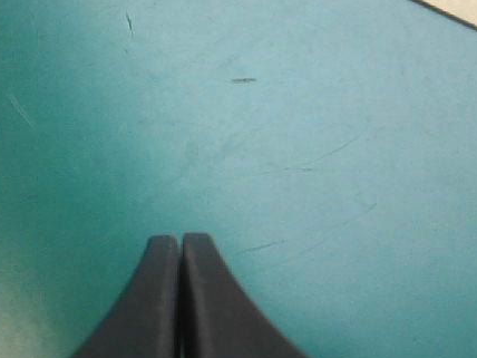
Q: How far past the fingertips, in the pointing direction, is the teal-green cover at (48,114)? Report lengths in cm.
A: 10.5 centimetres.
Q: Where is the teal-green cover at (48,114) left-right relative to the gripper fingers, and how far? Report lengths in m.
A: 0.051 metres to the left.
